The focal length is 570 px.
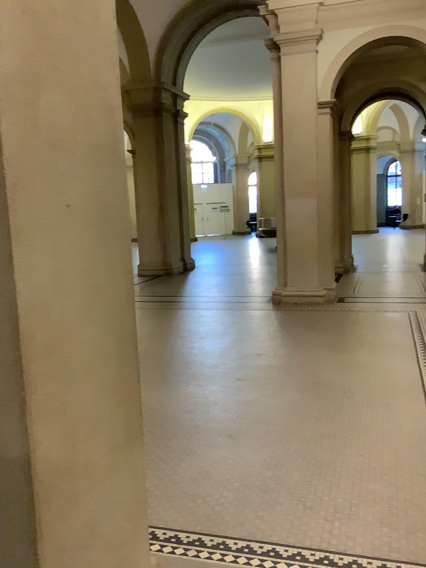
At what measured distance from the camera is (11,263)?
133 cm

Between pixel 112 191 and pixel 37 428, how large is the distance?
0.73 metres

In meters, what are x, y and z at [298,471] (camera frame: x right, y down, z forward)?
(0.51, 1.13, 3.44)

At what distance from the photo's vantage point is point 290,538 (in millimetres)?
2772

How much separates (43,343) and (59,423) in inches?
9.0

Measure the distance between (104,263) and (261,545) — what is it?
1.72 m

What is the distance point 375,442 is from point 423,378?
1403 millimetres

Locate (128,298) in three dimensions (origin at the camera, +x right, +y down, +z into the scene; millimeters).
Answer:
(-290, 50, 1928)

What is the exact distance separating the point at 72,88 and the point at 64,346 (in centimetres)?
72

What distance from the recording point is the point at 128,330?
1946 mm

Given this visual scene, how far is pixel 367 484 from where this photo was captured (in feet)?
10.6

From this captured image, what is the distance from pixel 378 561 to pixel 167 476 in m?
1.33

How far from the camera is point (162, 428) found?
4.18 metres

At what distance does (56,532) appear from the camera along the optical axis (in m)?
1.52

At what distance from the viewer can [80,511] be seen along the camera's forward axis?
1605 mm

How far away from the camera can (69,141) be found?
156cm

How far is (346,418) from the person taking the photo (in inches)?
166

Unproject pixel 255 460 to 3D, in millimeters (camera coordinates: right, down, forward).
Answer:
(271, 1118, 3606)
